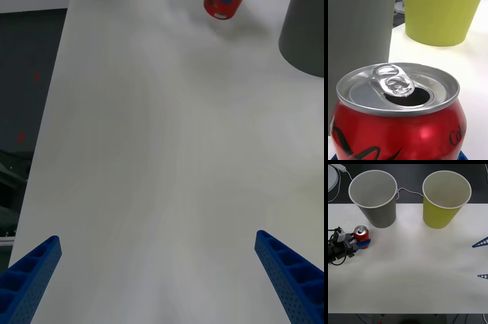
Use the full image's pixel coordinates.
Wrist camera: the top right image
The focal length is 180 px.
The photo places pixel column 385, row 56 at a depth of 20.7 cm.
The camera depth at pixel column 430, row 9 is 37.7 cm.
For pixel column 475, row 49 versus pixel column 454, row 71, closer to the camera is pixel column 454, row 71.
A string stretched from pixel column 454, row 71 to pixel column 371, row 10 would measure 24.4 cm.
The photo places pixel column 479, row 137 at a depth of 24.4 cm.
Pixel column 427, row 43 lies at roughly 43.3 cm from the camera.
The distance from the camera to pixel column 371, row 10 is 15.0 cm.
